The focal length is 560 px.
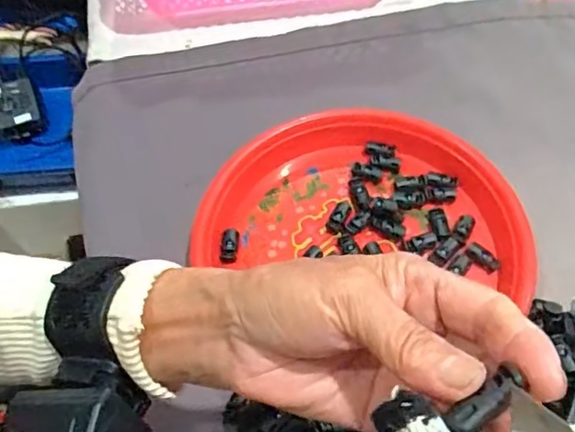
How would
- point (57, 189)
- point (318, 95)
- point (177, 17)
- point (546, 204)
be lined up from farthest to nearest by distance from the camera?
1. point (57, 189)
2. point (177, 17)
3. point (318, 95)
4. point (546, 204)

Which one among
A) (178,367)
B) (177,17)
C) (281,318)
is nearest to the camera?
(281,318)

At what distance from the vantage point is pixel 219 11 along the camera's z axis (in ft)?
2.057

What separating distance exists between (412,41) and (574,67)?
157mm

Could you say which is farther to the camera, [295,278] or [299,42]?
[299,42]

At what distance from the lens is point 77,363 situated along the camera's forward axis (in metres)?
0.253

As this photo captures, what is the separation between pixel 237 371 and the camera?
220 millimetres

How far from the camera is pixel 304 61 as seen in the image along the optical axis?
57.4 cm

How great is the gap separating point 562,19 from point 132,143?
461 mm

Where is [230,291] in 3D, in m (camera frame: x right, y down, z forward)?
(-0.023, 0.030, 0.223)

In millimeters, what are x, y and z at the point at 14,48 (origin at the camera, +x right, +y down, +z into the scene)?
(-477, -291, 995)

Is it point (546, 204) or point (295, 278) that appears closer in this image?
point (295, 278)

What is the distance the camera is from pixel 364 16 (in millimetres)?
607

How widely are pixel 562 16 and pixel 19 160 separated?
772 mm

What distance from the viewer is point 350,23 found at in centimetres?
59.7

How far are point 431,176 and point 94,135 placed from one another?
0.339 m

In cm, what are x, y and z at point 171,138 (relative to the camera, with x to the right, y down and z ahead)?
(-11.7, -7.8, 57.2)

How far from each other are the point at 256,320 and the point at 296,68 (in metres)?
0.405

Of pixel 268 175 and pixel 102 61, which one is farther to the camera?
pixel 102 61

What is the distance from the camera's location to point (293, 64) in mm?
573

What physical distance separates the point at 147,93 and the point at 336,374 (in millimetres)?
420

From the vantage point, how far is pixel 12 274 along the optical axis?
0.967 ft

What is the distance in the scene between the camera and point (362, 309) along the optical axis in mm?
190
